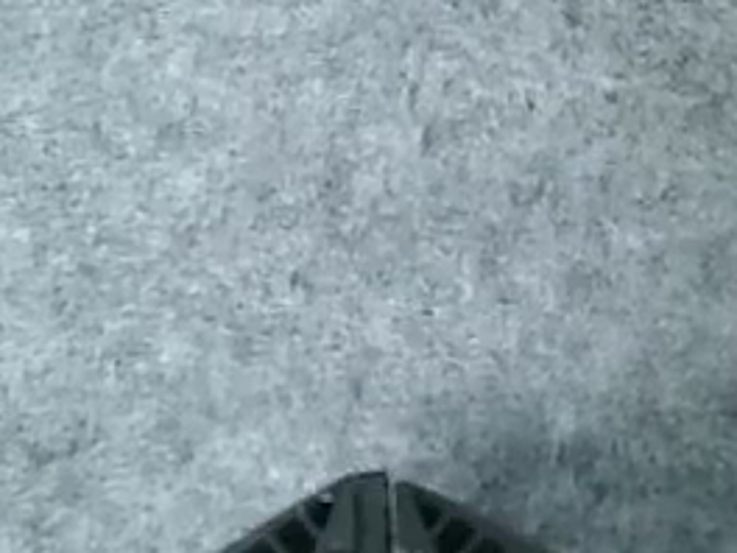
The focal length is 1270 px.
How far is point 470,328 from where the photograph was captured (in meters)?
0.17

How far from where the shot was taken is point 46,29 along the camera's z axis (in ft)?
0.62

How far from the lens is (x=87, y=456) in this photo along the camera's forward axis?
0.17 meters

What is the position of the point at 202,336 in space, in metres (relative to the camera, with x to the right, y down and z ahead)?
(-0.022, 0.008, 0.173)

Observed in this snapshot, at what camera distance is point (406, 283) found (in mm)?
173

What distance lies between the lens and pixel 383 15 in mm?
186

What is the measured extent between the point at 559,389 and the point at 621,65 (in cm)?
4.8

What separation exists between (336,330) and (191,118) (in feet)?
0.13

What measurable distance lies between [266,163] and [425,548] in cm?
7.6

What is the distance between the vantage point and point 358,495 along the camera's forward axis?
131mm

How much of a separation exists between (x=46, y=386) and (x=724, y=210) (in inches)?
3.76

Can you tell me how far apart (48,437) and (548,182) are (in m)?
0.08

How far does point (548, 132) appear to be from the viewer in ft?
0.58

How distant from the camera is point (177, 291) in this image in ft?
0.57

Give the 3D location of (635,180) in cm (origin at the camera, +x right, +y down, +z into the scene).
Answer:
(3.7, -1.3, 17.5)

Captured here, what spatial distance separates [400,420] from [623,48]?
6.3 centimetres

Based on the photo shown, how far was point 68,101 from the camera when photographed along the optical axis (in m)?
0.19

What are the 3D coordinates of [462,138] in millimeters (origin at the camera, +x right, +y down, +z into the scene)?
(13, -20, 179)
